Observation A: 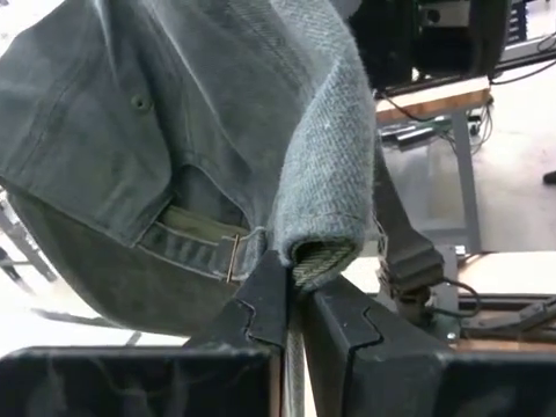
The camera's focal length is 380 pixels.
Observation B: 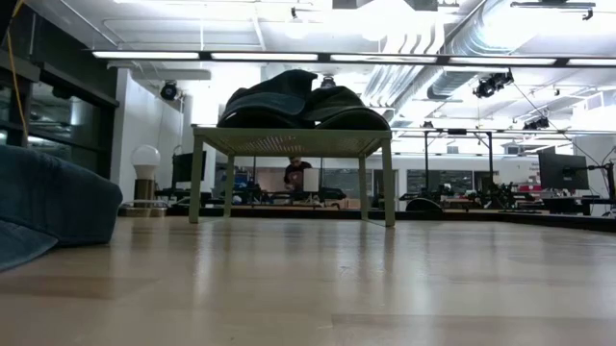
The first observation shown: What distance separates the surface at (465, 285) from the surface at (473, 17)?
roughly 50.2 centimetres
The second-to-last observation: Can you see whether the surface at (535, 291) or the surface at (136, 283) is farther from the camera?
The surface at (535, 291) is more distant.
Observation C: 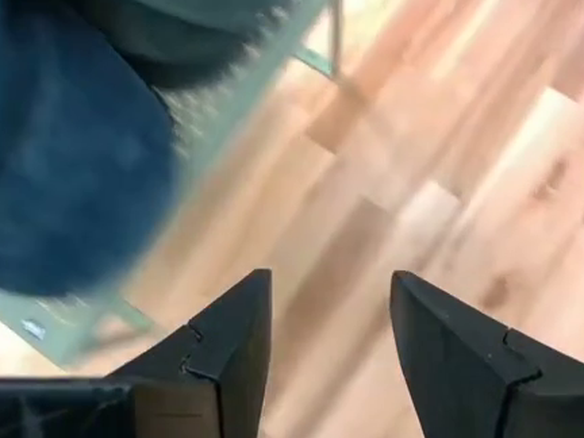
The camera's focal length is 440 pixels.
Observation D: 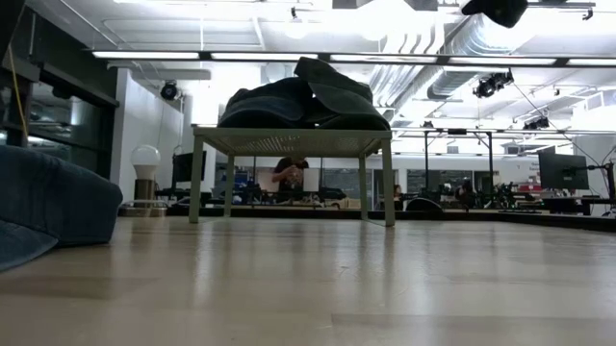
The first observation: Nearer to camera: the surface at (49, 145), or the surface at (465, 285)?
Should be the surface at (49, 145).
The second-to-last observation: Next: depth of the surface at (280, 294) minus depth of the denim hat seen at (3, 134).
The surface at (280, 294) is 20.6 centimetres farther back.
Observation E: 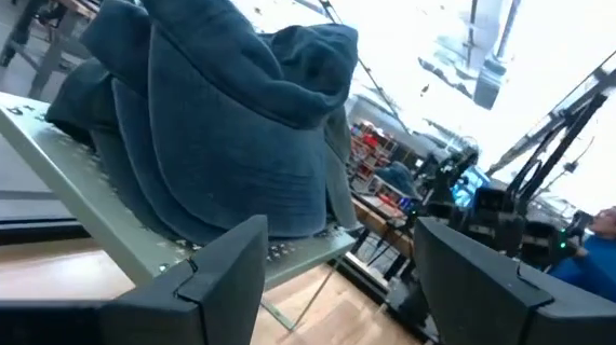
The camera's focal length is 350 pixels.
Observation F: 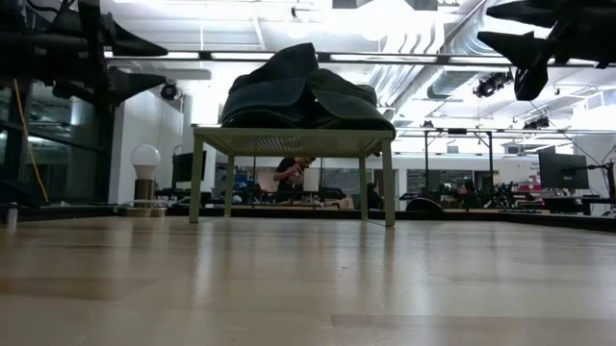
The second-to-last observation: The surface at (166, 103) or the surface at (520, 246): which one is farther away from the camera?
The surface at (520, 246), by depth.
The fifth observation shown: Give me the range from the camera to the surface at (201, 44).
Close to 25.2 centimetres.
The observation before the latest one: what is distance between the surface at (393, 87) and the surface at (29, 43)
379.1 centimetres or so.
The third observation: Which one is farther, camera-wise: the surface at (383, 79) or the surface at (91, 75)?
The surface at (383, 79) lies farther out.
